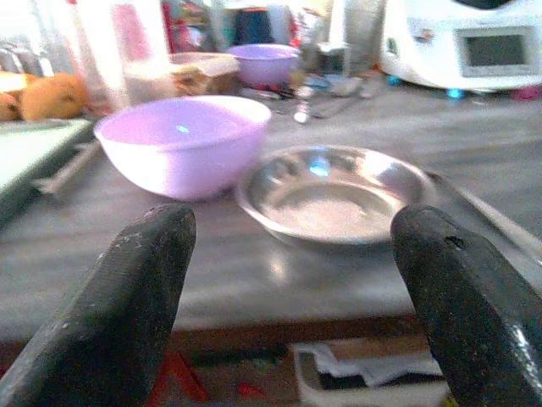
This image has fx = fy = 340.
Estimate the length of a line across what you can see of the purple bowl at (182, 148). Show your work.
Real size ≈ 11.7 cm
Edge pixels: (108, 155), (261, 142)
Apparent size = √((261 − 108)² + (155 − 142)²) = 154 px
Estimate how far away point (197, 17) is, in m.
0.666
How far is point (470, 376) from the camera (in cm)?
6.5
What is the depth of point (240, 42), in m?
0.699
